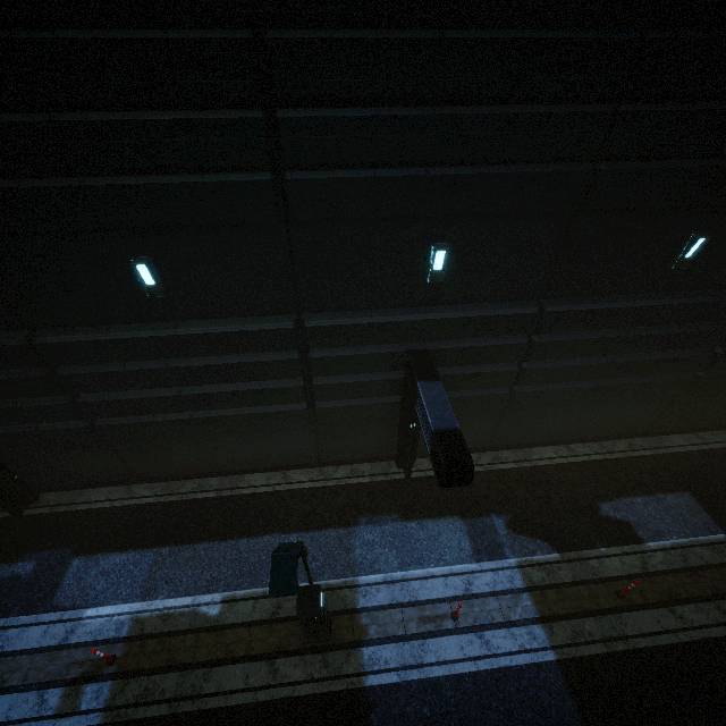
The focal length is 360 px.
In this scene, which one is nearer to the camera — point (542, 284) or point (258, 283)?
point (258, 283)

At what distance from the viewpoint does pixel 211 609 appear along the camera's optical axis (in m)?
9.22

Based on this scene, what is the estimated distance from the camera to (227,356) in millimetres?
9039

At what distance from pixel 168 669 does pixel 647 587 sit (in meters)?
12.1

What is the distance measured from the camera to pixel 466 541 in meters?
10.5

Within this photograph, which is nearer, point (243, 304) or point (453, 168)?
point (453, 168)

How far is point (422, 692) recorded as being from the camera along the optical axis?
8016mm

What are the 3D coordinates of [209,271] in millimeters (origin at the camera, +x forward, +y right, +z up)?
(7641, -3235, 1922)

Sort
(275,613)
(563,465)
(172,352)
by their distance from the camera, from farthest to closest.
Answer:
(563,465) → (275,613) → (172,352)

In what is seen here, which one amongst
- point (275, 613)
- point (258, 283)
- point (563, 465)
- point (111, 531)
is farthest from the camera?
point (563, 465)

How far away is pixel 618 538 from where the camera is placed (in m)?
10.5

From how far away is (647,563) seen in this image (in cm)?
1003

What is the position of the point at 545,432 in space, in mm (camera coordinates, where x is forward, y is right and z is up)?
(12711, 6375, -2443)

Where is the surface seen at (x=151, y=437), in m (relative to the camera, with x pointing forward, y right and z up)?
(10.43, -6.08, -2.13)

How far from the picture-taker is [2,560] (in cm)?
1012

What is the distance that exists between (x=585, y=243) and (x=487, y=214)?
2.55 metres

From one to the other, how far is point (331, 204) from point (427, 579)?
375 inches

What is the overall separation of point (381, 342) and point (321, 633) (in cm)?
687

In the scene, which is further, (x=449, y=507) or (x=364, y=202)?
(x=449, y=507)

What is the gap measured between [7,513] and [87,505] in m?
2.35

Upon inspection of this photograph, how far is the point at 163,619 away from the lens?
905cm

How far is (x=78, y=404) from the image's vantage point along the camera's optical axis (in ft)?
30.8

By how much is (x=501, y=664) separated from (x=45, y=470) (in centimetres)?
1379
